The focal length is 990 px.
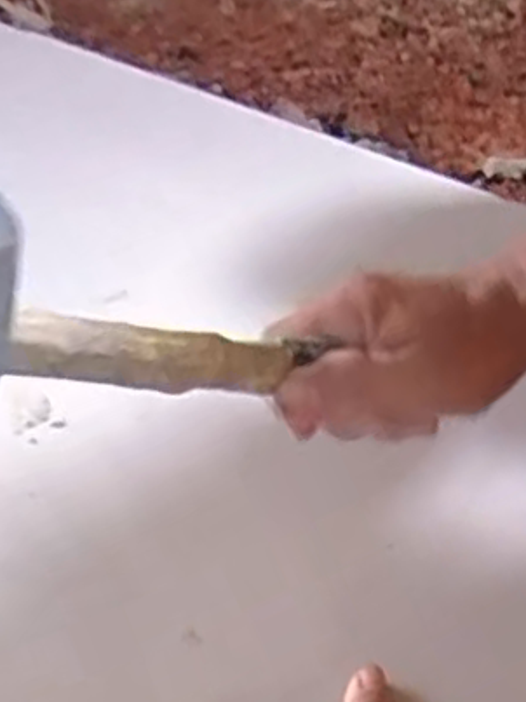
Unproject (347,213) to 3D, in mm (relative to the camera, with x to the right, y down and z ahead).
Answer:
(60, -96, 693)

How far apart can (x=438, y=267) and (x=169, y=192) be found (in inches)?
7.63

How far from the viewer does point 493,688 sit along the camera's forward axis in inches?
18.15

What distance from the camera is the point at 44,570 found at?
49.5cm

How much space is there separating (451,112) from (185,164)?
0.763 ft

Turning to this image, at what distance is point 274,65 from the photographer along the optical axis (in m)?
0.836

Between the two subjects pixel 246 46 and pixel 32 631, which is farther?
pixel 246 46

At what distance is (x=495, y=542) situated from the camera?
20.09 inches

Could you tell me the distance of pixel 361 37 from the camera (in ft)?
2.815

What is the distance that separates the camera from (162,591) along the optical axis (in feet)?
1.599

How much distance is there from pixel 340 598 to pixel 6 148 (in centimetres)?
41.9

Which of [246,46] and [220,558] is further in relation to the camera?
[246,46]

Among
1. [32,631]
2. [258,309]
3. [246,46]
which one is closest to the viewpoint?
[32,631]

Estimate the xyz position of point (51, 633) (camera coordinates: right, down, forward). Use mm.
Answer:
(-98, 132, 473)

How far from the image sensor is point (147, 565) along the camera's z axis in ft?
1.627

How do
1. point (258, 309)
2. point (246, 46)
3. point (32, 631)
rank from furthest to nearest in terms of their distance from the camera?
1. point (246, 46)
2. point (258, 309)
3. point (32, 631)

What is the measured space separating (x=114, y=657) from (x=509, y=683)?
0.617ft

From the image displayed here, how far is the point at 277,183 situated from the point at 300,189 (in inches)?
0.67

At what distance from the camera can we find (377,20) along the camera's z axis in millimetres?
880

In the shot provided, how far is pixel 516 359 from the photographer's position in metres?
0.387

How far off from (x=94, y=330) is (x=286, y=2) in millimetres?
695

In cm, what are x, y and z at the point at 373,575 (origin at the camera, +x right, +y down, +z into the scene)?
(5.7, 11.5, 50.1)
